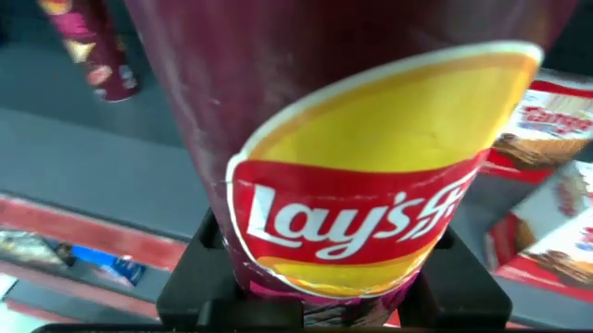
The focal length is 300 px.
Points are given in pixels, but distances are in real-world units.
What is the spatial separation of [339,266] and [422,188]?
0.93 inches

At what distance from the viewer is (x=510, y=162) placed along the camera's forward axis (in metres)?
0.356

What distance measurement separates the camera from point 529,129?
0.318m

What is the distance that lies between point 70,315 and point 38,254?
41.9cm

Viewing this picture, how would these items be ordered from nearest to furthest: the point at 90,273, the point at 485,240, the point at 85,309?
1. the point at 485,240
2. the point at 90,273
3. the point at 85,309

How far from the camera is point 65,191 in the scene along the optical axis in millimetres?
348

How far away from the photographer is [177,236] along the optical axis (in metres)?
0.312

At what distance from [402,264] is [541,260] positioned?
28.1 cm

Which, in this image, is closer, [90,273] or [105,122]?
[105,122]

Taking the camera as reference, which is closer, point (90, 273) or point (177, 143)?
point (177, 143)

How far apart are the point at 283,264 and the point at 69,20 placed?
436 millimetres

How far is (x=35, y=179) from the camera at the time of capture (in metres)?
0.356

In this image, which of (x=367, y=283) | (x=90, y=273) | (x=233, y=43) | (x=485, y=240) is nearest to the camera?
(x=233, y=43)

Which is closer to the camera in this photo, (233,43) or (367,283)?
(233,43)

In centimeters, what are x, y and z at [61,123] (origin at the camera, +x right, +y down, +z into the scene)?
(-31.9, -5.6, 41.1)

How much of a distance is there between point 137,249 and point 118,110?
212 millimetres

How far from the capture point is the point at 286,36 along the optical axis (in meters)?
0.035

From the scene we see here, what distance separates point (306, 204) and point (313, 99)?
0.019 meters

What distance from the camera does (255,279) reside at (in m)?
0.069

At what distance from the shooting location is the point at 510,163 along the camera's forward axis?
35.7 cm

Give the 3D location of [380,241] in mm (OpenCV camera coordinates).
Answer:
(16, 14, 56)

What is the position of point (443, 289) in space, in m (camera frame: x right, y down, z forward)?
(0.036, 0.031, 0.073)

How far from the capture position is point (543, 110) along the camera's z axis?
298 millimetres
